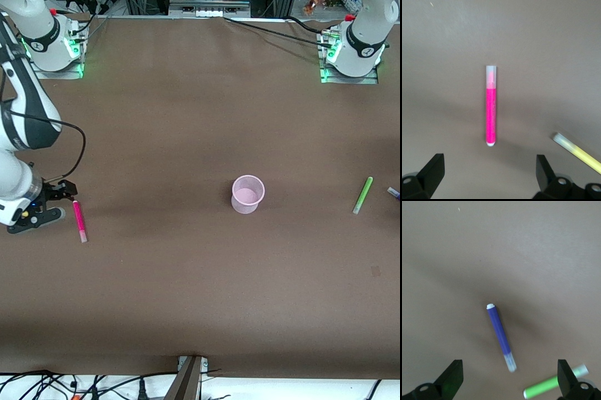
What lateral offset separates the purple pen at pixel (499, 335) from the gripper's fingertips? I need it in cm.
left: 2.7

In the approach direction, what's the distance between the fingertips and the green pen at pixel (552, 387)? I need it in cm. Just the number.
12.9

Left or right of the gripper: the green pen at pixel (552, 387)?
right

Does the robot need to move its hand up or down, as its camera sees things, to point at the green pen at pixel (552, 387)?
down

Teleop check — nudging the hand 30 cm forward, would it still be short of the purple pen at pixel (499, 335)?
no

